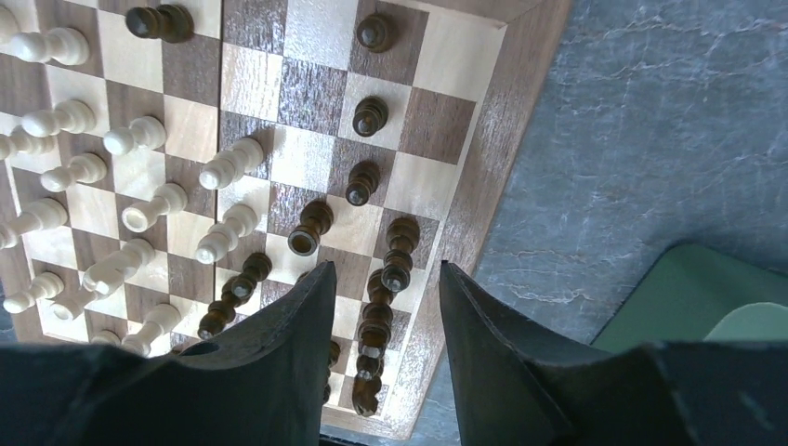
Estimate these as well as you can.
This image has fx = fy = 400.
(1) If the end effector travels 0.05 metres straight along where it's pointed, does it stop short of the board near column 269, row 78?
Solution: yes
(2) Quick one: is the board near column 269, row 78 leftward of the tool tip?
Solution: yes
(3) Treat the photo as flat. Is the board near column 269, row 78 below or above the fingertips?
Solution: above
